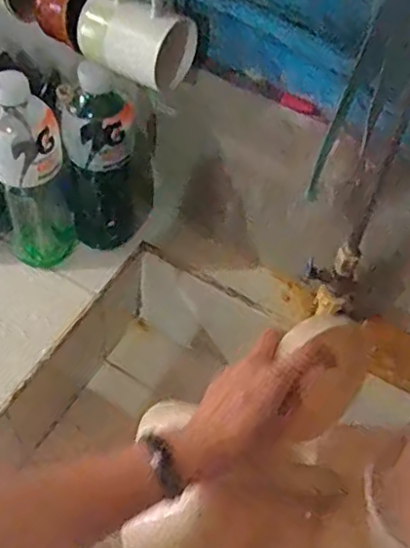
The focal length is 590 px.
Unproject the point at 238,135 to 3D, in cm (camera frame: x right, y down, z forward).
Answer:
(4.1, -17.4, 74.4)

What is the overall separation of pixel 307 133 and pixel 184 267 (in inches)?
12.99

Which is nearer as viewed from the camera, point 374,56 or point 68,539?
point 68,539

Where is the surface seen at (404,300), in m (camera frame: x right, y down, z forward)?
(0.261, 0.035, 0.791)

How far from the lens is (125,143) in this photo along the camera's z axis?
0.724 metres

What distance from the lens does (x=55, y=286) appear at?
2.748 feet

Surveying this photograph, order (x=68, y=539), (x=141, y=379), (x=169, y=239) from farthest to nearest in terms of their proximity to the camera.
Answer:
(x=141, y=379) > (x=169, y=239) > (x=68, y=539)

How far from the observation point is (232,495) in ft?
1.796

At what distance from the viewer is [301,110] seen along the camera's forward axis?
673 millimetres

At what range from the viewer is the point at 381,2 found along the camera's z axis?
51.5cm

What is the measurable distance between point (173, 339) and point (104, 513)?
648 millimetres

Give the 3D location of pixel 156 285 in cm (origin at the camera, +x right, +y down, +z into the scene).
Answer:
(-8.7, 2.0, 105.2)

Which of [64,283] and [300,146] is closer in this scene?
[300,146]

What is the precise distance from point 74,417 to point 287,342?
1.871 feet

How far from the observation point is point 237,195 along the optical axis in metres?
0.830

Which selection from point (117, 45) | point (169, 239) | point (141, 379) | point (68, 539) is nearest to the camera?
point (68, 539)

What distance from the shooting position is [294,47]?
0.625 m

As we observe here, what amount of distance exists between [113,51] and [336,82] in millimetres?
234

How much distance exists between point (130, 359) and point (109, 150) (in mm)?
467

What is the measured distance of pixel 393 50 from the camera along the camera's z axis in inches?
20.88

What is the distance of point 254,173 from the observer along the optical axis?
77.3 cm

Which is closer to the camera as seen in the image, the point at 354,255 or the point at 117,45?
the point at 117,45

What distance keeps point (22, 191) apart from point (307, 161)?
1.167ft
